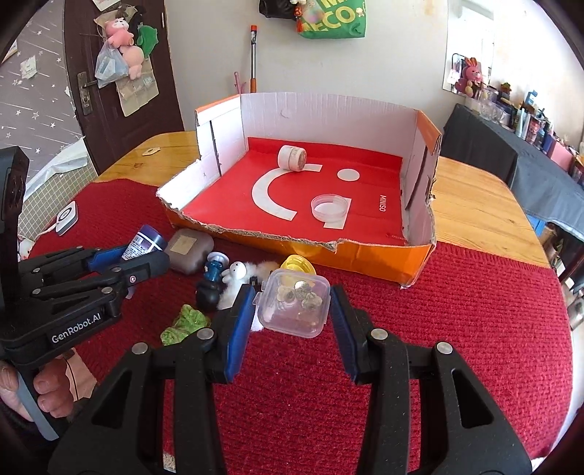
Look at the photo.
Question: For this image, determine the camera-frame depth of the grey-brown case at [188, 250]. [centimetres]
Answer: 20 centimetres

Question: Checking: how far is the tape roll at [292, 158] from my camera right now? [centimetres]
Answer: 30 centimetres

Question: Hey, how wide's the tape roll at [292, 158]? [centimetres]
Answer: 4 centimetres

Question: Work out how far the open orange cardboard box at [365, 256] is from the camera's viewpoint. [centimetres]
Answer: 16 centimetres

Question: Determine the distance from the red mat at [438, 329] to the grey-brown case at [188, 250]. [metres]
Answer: 0.24 metres

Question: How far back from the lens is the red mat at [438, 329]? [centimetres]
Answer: 15 centimetres

